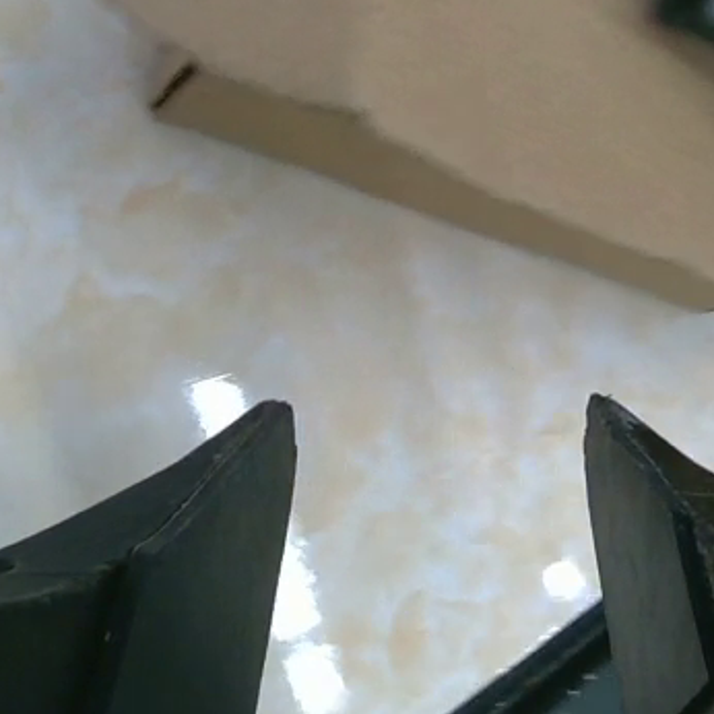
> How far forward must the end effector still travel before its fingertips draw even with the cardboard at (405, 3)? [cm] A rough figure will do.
7
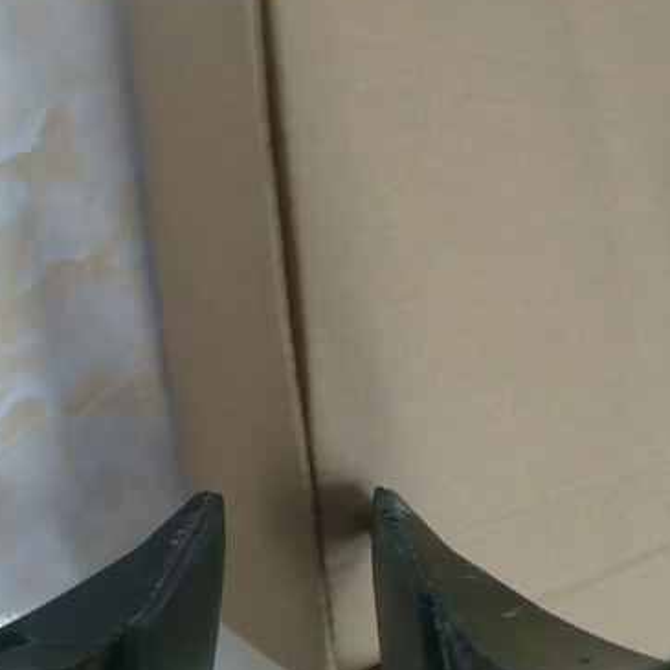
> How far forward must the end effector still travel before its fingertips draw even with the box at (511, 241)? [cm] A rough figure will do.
6
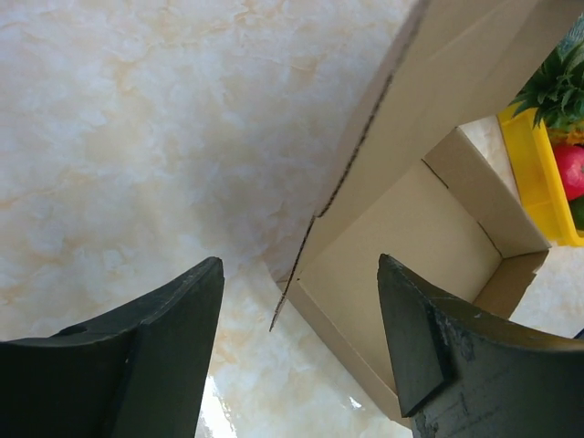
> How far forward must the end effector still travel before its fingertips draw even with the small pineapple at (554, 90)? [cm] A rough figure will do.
30
